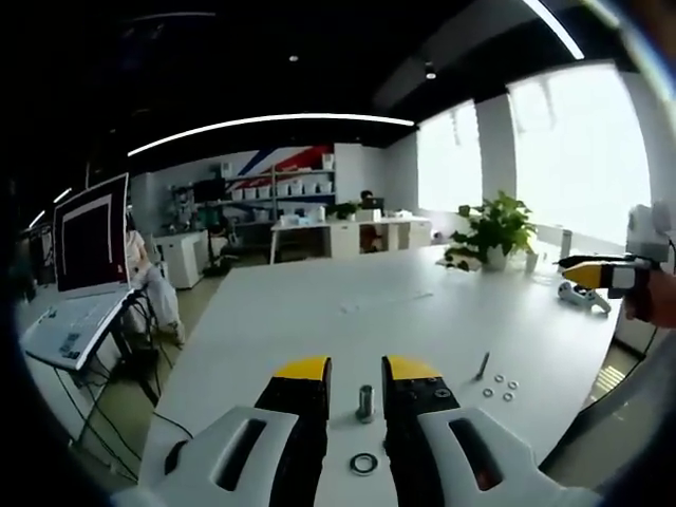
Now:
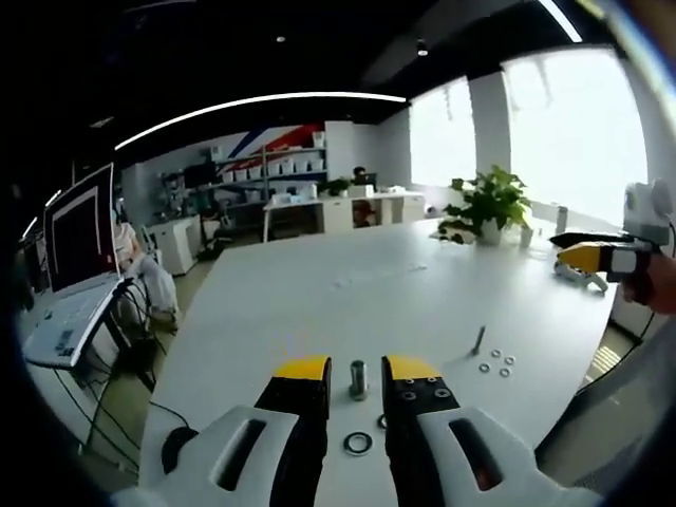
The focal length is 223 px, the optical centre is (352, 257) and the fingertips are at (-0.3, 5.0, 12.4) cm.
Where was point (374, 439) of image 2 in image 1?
[379, 460]
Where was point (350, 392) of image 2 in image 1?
[357, 415]
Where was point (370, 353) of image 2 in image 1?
[376, 377]
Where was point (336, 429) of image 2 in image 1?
[342, 448]
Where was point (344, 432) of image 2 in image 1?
[351, 453]
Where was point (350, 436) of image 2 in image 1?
[356, 457]
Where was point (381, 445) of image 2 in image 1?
[386, 465]
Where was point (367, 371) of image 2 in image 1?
[373, 394]
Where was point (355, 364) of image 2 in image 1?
[363, 389]
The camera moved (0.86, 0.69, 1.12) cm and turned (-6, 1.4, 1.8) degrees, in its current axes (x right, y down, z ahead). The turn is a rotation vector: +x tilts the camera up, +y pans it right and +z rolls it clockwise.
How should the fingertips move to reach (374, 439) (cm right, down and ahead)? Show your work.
In image 1: (379, 460)
Lens distortion: too large to triangulate
Estimated depth ≈ 20.6 cm
Right of the camera ≈ 2.6 cm
Down from the camera ≈ 22.3 cm
From the fingertips = (right, down, depth) − fingertips = (2.6, 22.3, 20.6) − (-0.3, 5.0, 12.4) = (2.9, 17.3, 8.2) cm
Is that point where the fingertips would close? no
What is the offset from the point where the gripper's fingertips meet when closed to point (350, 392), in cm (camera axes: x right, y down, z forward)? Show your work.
In image 1: (357, 415)
Lens distortion: too large to triangulate
Estimated depth ≈ 27.5 cm
Right of the camera ≈ -0.4 cm
Down from the camera ≈ 19.0 cm
From the fingertips = (right, down, depth) − fingertips = (-0.4, 19.0, 27.5) − (-0.3, 5.0, 12.4) = (-0.1, 14.0, 15.1) cm
Is that point where the fingertips would close? no
